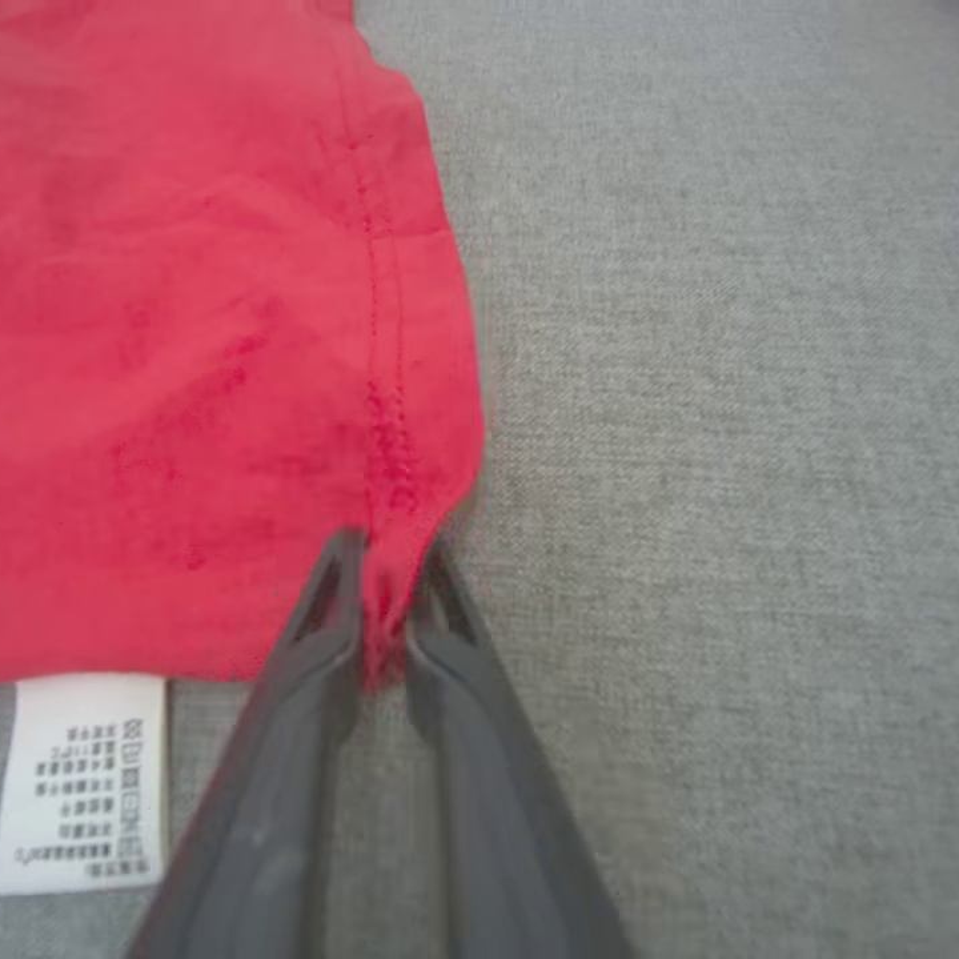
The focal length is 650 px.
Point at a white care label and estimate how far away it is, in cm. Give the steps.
Pixel: (79, 781)
Endpoints: (78, 677), (80, 891)
Size in pixels = √((80 − 78)² + (891 − 677)²) = 214 px
Physical size ≈ 3.1 cm
Depth = focal length × physical size / size in pixels = 650 × 3.1 / 214 = 9.4 cm
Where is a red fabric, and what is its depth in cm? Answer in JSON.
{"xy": [389, 588], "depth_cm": 9.4}
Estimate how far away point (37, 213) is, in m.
0.146
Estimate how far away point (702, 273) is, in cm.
12.9
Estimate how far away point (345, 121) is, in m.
0.153
